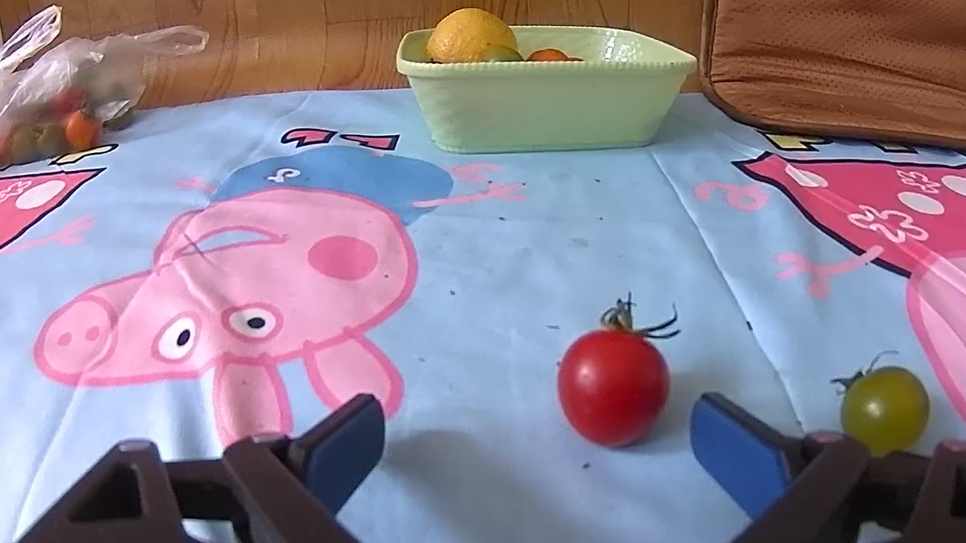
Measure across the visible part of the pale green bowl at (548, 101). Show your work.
Real size ≈ 14.7 cm
Edges: (414, 93), (682, 82)
Size in pixels = √((682 - 414)² + (93 - 82)²) = 268 px
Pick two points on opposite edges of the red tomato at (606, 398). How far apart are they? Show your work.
Real size ≈ 3.2 cm
Edges: (591, 441), (633, 324)
Size in pixels = √((633 - 591)² + (441 - 324)²) = 124 px
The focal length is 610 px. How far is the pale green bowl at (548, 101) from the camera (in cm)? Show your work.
Depth = focal length · real size / size in pixels = 610 · 14.7 / 268 = 33.5 cm
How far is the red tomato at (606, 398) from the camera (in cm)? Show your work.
Depth = focal length · real size / size in pixels = 610 · 3.2 / 124 = 15.7 cm
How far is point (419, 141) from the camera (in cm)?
34.8
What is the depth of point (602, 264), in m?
0.235
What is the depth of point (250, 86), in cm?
47.1
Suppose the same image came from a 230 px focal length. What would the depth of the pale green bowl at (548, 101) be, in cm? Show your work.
Depth = focal length · real size / size in pixels = 230 · 14.7 / 268 = 12.6 cm
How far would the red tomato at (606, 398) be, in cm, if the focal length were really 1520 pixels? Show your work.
Depth = focal length · real size / size in pixels = 1520 · 3.2 / 124 = 39.2 cm
